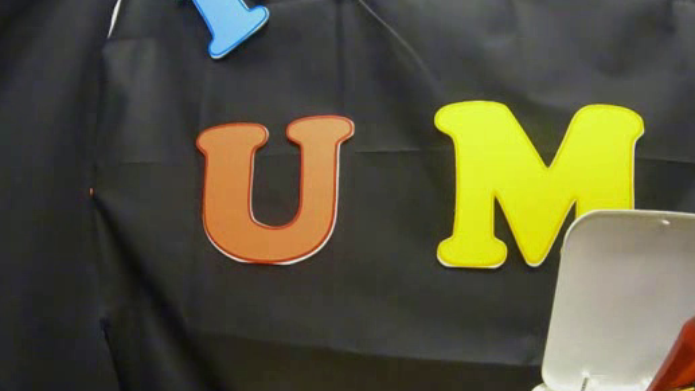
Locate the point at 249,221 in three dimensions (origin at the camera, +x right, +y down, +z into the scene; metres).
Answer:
(-0.163, 0.046, 0.701)

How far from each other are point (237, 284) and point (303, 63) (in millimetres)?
448

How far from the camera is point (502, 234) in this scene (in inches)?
23.83

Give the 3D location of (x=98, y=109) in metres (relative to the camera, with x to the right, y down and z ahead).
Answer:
(-0.519, -0.233, 0.799)

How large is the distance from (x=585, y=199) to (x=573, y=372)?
1.150ft

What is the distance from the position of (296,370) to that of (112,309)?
1.293ft

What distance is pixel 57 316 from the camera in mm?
659

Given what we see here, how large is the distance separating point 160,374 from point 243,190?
0.442 metres

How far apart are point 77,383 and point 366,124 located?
2.564 ft

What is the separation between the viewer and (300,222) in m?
0.685

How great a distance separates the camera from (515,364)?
1.849ft

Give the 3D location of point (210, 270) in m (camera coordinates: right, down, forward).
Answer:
(-0.237, 0.143, 0.704)

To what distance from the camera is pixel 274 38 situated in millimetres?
738

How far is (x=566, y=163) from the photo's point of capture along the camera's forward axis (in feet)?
1.928

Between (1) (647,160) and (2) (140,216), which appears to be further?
(2) (140,216)

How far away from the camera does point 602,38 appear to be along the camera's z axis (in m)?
0.594

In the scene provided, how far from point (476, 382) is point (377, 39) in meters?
0.652

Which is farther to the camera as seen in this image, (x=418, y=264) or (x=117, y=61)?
(x=117, y=61)

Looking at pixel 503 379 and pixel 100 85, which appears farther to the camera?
pixel 100 85

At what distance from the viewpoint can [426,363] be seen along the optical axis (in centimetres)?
60.7

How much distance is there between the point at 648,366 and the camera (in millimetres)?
287
